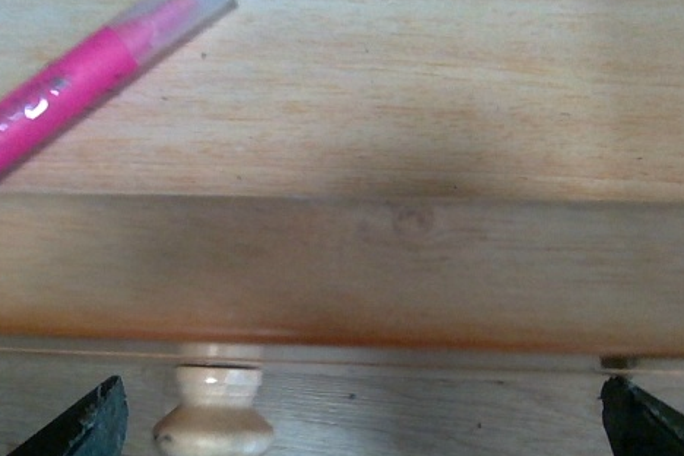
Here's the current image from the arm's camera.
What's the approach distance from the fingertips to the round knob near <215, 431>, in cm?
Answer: 0.7cm
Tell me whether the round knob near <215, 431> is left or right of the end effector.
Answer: left
